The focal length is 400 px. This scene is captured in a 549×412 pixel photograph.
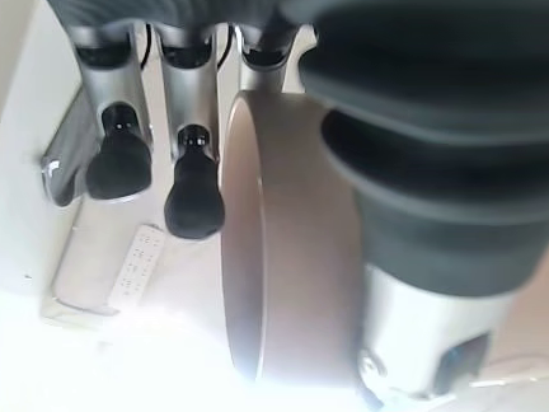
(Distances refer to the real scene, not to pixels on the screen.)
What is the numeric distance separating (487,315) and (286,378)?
49 mm

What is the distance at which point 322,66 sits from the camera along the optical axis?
6.3 cm

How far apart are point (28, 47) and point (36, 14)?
3.0cm

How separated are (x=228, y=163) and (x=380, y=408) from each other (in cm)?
10.4

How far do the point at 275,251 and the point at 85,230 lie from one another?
2.949ft

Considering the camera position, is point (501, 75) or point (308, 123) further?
point (308, 123)

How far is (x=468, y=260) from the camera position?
0.07 meters

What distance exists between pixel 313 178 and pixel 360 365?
4.9 cm

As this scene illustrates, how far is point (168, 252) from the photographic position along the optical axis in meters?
0.94

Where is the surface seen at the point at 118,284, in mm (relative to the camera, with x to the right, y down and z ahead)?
(-366, 184, 893)

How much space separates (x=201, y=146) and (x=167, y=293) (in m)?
0.89

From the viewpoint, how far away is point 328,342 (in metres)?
0.10

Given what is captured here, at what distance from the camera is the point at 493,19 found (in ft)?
0.16

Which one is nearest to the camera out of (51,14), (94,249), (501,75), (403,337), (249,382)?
(501,75)

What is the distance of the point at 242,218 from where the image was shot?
163 millimetres

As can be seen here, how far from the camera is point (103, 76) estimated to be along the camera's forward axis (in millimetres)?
112

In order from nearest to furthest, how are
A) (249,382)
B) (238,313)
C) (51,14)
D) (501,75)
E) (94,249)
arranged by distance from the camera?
(501,75) → (249,382) → (238,313) → (51,14) → (94,249)

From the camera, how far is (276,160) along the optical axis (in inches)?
3.84

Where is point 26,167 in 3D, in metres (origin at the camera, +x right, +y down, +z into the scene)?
(-0.297, -0.046, 0.458)

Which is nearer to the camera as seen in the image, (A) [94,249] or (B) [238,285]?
(B) [238,285]

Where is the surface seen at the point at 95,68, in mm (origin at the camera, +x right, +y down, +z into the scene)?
(-50, -38, 110)

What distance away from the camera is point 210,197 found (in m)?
0.11

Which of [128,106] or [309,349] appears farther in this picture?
[128,106]
